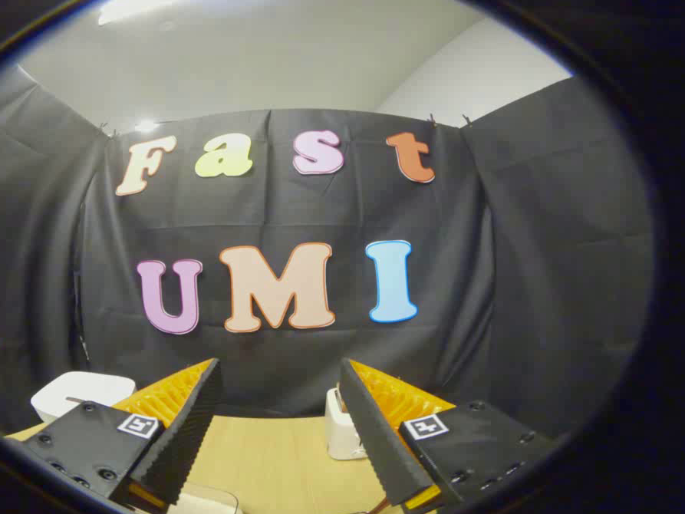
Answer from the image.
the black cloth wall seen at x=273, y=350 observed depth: 73.7 centimetres
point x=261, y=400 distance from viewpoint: 69.9 centimetres
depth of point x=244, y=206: 79.7 centimetres
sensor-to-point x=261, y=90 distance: 202.8 centimetres
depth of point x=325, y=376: 75.6 centimetres
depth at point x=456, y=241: 91.4 centimetres
